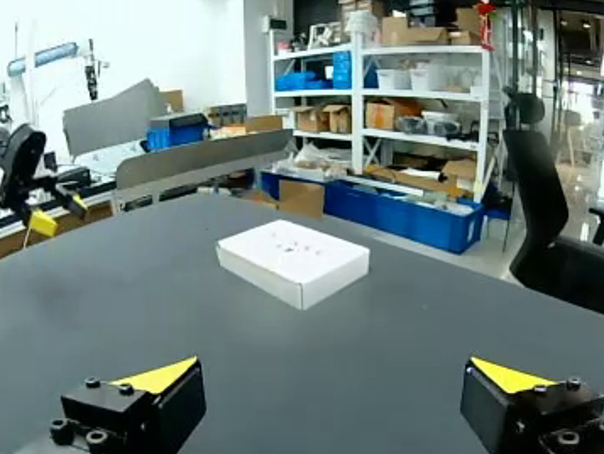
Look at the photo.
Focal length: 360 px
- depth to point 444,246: 2.3 m
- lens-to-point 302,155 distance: 3.5 m
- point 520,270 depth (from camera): 1.3 m
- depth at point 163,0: 3.0 m
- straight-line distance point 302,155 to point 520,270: 2.6 m
